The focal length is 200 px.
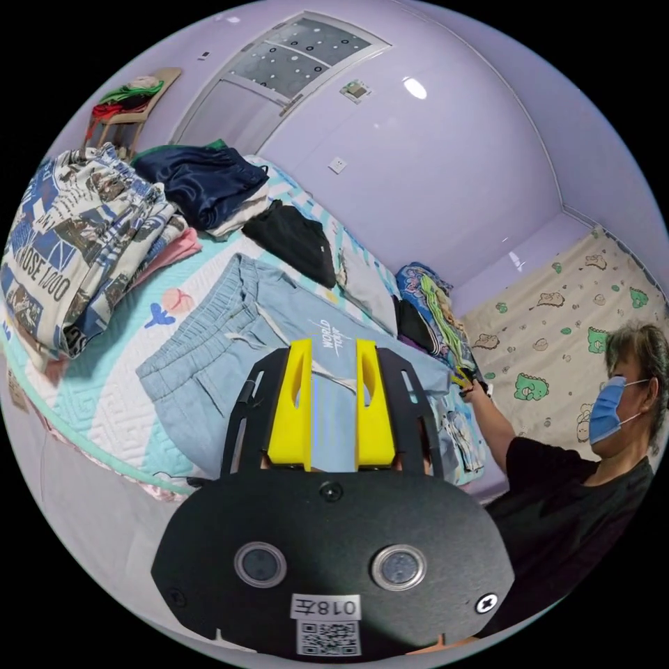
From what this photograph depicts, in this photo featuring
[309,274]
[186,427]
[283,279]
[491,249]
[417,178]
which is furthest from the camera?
[491,249]

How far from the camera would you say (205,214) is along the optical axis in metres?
0.307

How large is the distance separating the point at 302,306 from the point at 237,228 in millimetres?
292

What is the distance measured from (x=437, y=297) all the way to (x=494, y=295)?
58.1 centimetres

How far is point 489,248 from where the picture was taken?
1.446 m

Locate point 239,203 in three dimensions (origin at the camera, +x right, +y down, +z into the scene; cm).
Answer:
(-25.0, -35.3, 39.6)

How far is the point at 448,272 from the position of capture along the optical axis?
66.22 inches

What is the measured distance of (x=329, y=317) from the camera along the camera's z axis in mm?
572

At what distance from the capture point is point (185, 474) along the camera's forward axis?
0.160m

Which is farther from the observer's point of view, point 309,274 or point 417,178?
point 417,178

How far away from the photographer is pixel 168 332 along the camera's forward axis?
0.699 ft

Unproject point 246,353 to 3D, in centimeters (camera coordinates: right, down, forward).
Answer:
(-13.7, 2.1, 28.0)

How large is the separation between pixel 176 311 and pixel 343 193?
1.482 m

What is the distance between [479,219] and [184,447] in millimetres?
2198

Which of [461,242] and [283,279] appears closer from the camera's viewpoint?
[283,279]

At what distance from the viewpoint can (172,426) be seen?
16.5 cm

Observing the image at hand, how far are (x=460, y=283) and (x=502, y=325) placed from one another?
2.418 ft

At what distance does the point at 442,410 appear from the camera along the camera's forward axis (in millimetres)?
907

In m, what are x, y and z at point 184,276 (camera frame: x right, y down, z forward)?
(-0.264, -0.111, 0.269)

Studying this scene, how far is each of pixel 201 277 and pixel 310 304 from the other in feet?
0.951

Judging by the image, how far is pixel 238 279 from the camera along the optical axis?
361 mm

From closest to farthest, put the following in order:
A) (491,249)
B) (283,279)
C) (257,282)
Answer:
(257,282) → (283,279) → (491,249)

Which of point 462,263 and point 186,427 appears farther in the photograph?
point 462,263
